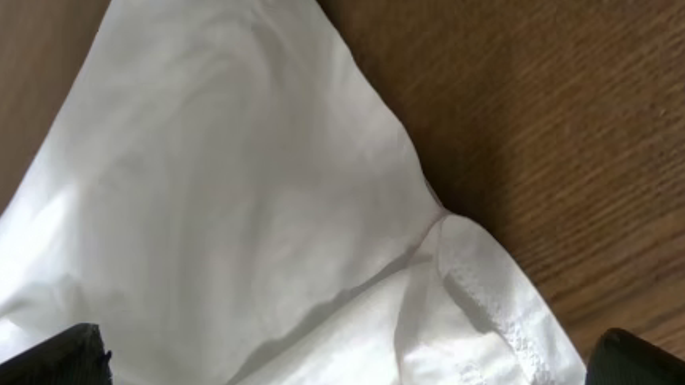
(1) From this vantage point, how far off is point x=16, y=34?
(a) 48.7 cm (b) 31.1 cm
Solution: b
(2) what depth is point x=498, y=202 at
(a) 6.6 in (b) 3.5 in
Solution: a
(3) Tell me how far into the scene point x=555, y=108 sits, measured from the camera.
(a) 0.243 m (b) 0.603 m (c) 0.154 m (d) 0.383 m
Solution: c
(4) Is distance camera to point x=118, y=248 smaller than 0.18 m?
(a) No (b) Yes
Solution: a
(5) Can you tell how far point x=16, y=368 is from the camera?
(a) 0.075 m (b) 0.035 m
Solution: a
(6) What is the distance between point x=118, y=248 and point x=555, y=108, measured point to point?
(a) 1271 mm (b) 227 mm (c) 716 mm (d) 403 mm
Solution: b
